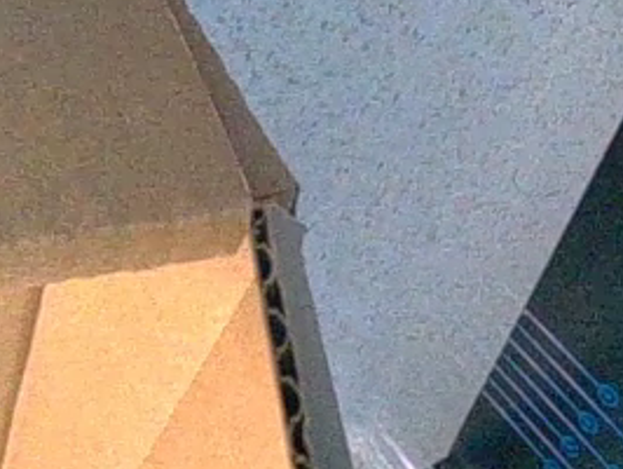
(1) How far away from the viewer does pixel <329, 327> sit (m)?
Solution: 0.478 meters.
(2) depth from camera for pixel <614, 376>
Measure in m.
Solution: 0.591 meters.
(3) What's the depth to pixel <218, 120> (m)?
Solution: 0.110 meters.
